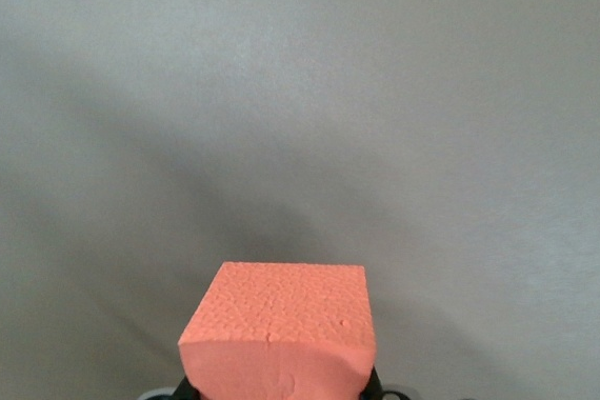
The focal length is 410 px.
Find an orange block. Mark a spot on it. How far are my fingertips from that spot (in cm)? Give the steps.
Where the fingertips would meet: pixel (286, 364), depth ≈ 16.4 cm
Orange block: pixel (279, 340), depth ≈ 11.8 cm
Forward = object depth - fingertip depth = 11.8 - 16.4 = -4.6 cm
Right of the fingertips ≈ 0.1 cm
Down from the fingertips ≈ -2.4 cm
Distance = sqrt(forward^2 + right^2 + down^2) = sqrt((-4.6)^2 + 0.1^2 + (-2.4)^2) = 5.2 cm
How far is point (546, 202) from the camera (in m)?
0.228
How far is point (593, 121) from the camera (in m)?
0.222
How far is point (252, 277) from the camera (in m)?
0.154
